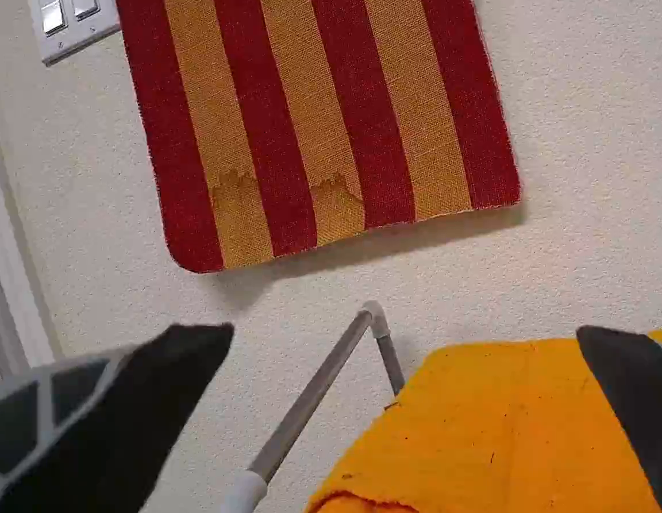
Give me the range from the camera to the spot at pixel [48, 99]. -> 612 millimetres
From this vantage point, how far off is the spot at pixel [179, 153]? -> 548 millimetres
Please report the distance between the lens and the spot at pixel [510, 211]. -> 480 millimetres
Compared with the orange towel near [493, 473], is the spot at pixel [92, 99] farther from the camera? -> yes
